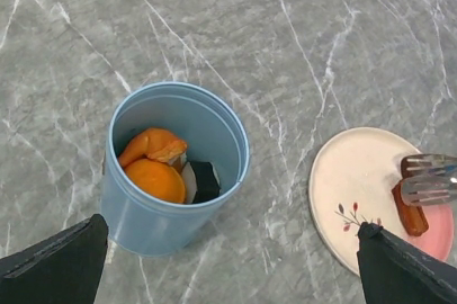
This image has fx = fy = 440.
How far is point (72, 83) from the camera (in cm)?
48.5
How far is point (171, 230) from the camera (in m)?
0.37
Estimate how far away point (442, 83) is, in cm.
69.5
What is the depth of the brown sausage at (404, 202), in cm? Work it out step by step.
Real size ≈ 6.8 cm
Edge pixels: (396, 185), (421, 234)
Apparent size = √((421 - 396)² + (234 - 185)²) = 55 px
Depth = focal length · real size / apparent size = 440 · 6.8 / 55 = 54.4 cm
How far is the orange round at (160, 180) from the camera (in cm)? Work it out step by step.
Real size ≈ 5.2 cm
Edge pixels: (129, 165), (184, 192)
Apparent size = √((184 - 129)² + (192 - 165)²) = 61 px
Depth = focal length · real size / apparent size = 440 · 5.2 / 61 = 37.5 cm
